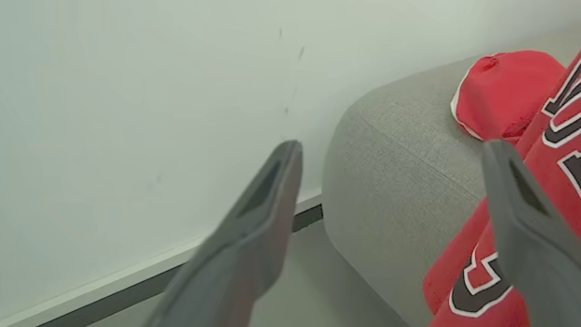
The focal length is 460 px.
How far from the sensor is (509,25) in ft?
3.12

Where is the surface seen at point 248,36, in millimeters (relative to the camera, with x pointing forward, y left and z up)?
(661, 57, 182)

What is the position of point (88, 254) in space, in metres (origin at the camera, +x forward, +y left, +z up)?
(0.705, 0.276, -0.126)

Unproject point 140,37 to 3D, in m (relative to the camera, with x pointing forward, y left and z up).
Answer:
(0.594, 0.180, 0.155)

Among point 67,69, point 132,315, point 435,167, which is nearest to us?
point 435,167

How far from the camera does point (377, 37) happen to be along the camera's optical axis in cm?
78.0

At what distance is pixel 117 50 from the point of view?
1.932 ft

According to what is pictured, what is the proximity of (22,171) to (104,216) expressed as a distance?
0.12 m

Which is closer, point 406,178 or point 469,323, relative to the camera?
point 469,323

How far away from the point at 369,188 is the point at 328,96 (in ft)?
0.92

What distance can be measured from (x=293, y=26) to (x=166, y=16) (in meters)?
0.18

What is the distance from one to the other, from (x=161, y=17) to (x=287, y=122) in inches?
10.26

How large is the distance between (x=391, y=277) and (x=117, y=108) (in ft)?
1.33

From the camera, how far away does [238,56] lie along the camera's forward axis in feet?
2.19

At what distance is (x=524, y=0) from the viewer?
3.074 feet

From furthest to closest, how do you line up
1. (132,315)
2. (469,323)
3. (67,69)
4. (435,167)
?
1. (132,315)
2. (67,69)
3. (435,167)
4. (469,323)

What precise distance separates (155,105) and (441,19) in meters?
0.54

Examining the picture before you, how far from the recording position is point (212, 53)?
2.129 ft

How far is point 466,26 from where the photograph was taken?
2.885 ft

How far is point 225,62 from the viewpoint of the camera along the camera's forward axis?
663 mm

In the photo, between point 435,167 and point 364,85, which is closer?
point 435,167

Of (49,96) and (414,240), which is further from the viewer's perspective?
(49,96)

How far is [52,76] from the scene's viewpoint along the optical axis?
0.57 metres
